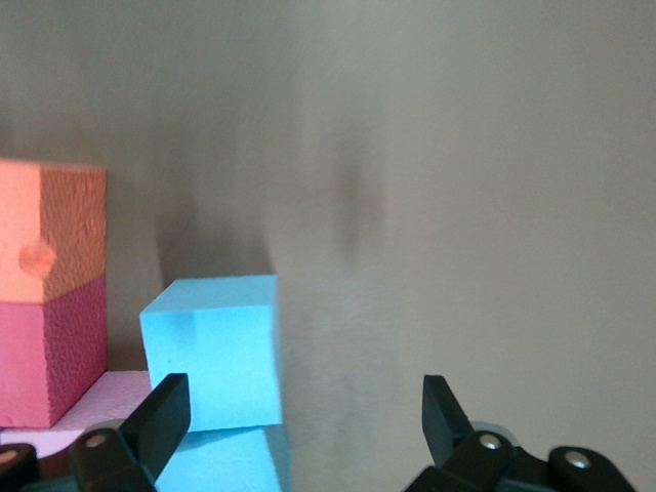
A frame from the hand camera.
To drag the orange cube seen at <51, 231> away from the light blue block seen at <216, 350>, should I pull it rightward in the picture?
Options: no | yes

no

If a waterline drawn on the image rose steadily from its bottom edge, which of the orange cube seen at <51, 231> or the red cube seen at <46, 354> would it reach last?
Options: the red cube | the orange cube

the orange cube

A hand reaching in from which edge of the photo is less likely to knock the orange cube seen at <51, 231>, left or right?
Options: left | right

right

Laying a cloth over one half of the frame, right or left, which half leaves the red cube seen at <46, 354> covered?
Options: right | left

left

